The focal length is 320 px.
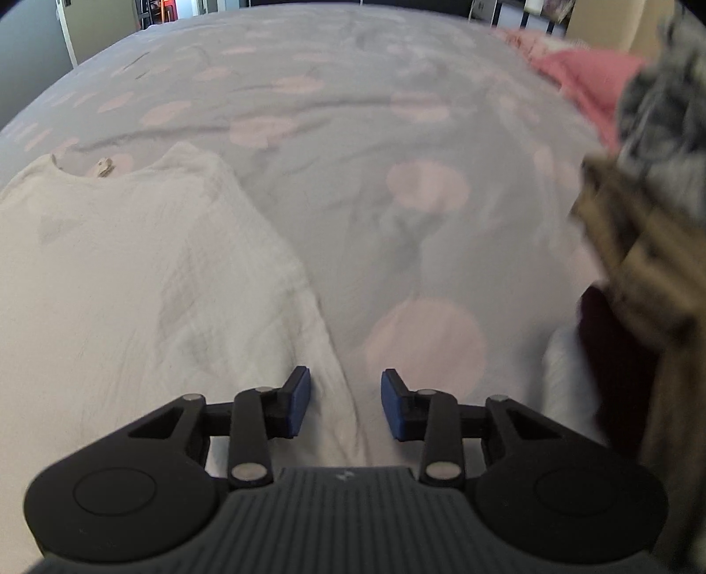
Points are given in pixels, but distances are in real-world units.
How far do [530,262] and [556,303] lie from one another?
0.118ft

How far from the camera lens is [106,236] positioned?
0.206 m

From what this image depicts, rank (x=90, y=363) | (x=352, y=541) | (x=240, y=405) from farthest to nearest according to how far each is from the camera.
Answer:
(x=90, y=363) > (x=240, y=405) > (x=352, y=541)

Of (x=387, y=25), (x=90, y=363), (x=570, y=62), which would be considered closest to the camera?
(x=90, y=363)

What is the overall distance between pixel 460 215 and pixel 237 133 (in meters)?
0.224

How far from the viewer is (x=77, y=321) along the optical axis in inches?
6.56

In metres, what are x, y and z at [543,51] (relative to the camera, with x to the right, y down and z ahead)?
(0.488, -0.605, 0.544)

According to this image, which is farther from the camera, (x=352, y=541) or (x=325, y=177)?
(x=325, y=177)

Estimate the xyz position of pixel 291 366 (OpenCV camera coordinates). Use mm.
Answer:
(-29, 37, 167)

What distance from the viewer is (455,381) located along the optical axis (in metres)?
0.168

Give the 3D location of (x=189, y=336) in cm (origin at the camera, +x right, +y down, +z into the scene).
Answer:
(-8.9, 2.3, 17.2)

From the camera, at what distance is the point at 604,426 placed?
0.292 ft

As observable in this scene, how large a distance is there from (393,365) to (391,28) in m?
0.795

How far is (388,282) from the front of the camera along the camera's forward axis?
0.656 feet

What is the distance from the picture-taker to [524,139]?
12.51 inches

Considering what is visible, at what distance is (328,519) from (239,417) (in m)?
0.042

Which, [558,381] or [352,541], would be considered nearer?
[352,541]

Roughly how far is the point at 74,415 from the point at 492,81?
646 mm

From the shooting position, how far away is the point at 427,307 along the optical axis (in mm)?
192

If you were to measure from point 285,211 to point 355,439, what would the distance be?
0.159m

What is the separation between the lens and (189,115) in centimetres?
31.5

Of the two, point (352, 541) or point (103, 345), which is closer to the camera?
point (352, 541)

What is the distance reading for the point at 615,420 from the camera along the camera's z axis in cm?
8.4
